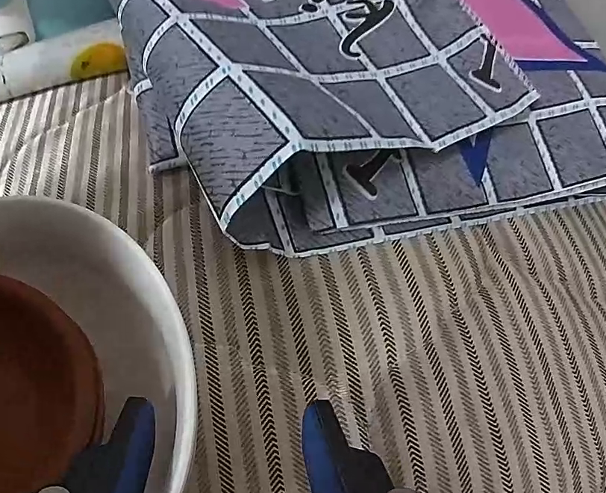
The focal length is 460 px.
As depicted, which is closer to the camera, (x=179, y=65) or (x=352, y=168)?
(x=179, y=65)

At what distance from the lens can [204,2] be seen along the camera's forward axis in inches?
7.18

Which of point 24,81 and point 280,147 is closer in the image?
point 280,147

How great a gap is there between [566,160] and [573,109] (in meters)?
0.030

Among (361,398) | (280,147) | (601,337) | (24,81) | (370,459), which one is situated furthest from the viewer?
(24,81)

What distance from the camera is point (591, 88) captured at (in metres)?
0.204

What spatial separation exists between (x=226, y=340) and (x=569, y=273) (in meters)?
0.157

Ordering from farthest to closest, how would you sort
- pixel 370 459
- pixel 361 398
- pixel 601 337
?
pixel 601 337 → pixel 361 398 → pixel 370 459

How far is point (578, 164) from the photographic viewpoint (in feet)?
0.652

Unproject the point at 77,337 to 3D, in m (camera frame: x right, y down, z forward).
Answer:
(-0.060, 0.024, 0.111)

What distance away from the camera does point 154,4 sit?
0.171 meters

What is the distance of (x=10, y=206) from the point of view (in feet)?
0.371

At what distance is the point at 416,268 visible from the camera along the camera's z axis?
0.597ft

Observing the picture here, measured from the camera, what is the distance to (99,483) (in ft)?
0.234

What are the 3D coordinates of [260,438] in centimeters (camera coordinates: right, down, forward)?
(-1.3, 6.2, 14.0)

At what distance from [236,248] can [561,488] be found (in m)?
0.159

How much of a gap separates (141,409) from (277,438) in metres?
0.059

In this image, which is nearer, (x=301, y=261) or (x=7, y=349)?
(x=7, y=349)

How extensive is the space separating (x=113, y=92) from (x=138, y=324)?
177mm

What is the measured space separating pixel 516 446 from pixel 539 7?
0.232 metres

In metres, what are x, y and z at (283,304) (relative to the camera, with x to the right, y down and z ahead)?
(-0.007, 0.021, 0.168)

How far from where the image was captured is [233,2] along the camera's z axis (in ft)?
0.635

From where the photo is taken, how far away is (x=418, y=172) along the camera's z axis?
0.648 feet
